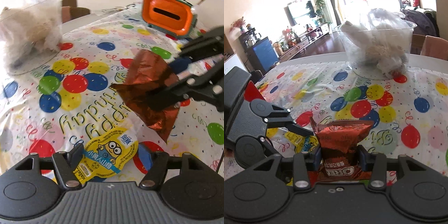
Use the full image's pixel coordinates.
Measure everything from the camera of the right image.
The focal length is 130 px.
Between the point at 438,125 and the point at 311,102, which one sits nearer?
the point at 438,125

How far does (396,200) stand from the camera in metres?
0.041

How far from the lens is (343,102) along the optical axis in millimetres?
304

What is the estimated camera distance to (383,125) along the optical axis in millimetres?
233

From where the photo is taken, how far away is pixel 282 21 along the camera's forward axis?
2.418 m

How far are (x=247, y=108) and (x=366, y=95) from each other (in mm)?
253

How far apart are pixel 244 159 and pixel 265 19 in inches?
125.71

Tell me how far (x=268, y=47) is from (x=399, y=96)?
2.521 meters

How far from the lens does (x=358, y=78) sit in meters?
0.357

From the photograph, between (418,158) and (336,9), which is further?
(336,9)

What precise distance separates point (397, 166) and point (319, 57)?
567 millimetres

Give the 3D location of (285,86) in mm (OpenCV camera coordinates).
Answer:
(-188, -96, 448)

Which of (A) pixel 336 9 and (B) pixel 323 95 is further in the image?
(A) pixel 336 9

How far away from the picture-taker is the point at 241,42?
167.7 cm

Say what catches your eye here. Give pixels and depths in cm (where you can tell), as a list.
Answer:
- yellow packet (300, 140): 24.4 cm
- red box (252, 93): 33.1 cm
- red-brown foil Oreo packet (341, 138): 11.8 cm
- clear plastic bowl (377, 43)

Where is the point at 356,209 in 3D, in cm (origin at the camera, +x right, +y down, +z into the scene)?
(0.8, 3.9, 4.0)

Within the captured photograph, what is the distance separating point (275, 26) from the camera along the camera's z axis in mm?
2291

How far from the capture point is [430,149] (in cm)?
17.1
